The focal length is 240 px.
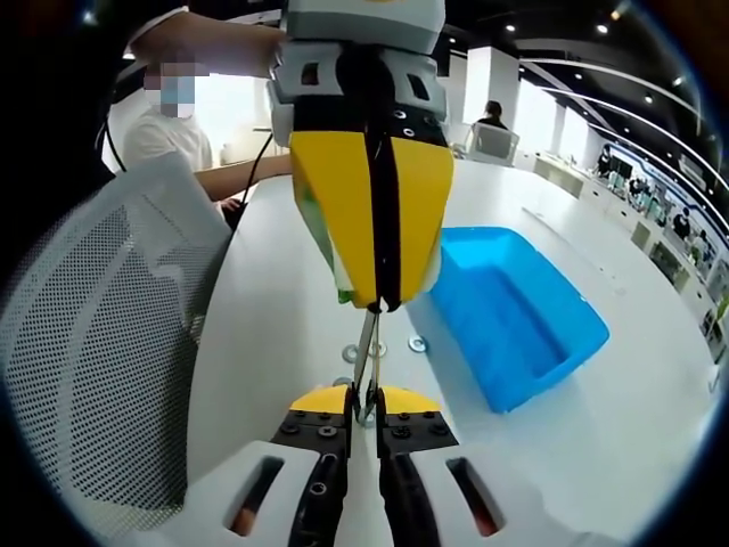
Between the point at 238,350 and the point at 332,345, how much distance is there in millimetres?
77

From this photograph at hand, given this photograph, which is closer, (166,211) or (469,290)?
(469,290)

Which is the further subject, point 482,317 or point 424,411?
point 482,317

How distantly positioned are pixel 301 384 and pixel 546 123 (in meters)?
5.612

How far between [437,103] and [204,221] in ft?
1.008

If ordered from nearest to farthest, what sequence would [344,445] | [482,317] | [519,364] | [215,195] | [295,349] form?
1. [344,445]
2. [519,364]
3. [482,317]
4. [295,349]
5. [215,195]

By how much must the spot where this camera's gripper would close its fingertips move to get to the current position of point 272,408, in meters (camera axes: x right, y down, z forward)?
(-0.067, 0.024, 0.009)

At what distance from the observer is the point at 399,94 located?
2.79 inches

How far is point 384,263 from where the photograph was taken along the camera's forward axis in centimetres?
6.4

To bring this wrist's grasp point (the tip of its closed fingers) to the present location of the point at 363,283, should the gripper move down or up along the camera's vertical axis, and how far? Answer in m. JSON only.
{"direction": "up", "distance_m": 0.061}

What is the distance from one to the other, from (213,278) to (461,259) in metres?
0.295

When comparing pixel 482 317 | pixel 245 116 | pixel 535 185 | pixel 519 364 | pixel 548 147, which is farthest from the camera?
pixel 548 147

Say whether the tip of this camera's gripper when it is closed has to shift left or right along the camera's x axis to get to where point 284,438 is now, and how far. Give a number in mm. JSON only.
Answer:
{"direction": "left", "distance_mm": 31}

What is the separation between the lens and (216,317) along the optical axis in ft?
0.622

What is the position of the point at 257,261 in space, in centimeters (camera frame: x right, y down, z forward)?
(-12.5, -2.0, 25.7)

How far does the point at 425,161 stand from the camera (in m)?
0.063

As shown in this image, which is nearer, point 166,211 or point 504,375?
point 504,375

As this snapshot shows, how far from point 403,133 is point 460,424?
0.164 meters

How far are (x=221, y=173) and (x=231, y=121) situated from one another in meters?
4.022

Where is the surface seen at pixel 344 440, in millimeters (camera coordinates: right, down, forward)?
(-7, 52, 65)

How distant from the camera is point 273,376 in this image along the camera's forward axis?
0.154 meters

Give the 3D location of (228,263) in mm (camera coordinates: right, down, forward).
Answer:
(-164, -18, 251)

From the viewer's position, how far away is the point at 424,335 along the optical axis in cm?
18.9

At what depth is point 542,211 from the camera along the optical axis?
45.8 cm

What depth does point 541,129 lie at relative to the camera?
3.106m

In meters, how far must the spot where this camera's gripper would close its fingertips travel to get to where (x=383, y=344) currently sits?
0.057

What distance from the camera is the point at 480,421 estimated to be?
0.130m
